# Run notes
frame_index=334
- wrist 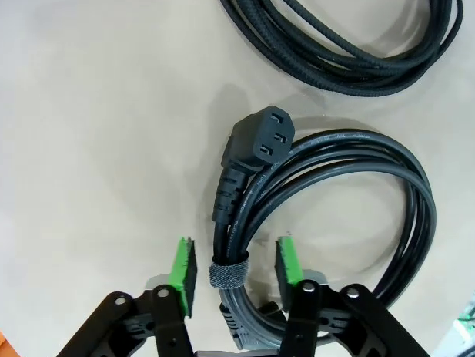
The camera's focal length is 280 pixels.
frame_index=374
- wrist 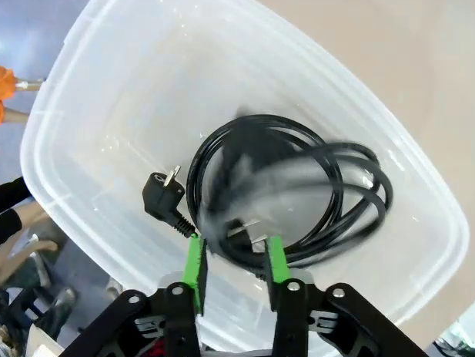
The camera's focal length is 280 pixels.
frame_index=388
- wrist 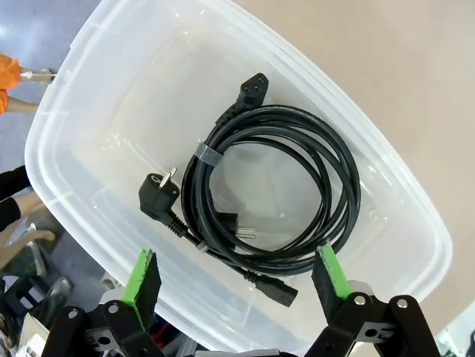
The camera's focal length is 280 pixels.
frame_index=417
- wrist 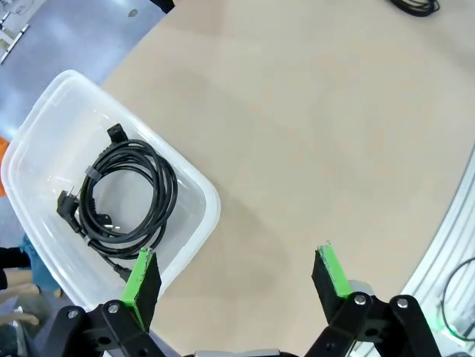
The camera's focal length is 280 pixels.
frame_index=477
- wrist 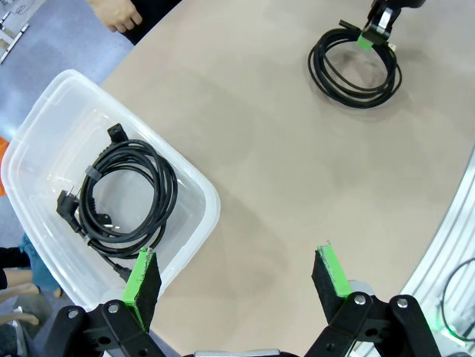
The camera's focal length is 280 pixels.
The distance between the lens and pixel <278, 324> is 33.5 cm.
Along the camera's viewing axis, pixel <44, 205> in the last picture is 36.1 cm out.
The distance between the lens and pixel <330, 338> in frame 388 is 7.4 cm.
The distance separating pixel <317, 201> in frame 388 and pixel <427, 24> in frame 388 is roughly 23.7 cm.
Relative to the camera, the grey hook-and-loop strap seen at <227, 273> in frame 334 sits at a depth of 12.7 cm.
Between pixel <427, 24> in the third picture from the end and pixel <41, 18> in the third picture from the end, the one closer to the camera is pixel <427, 24> in the third picture from the end.
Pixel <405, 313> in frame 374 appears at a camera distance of 17.2 cm.
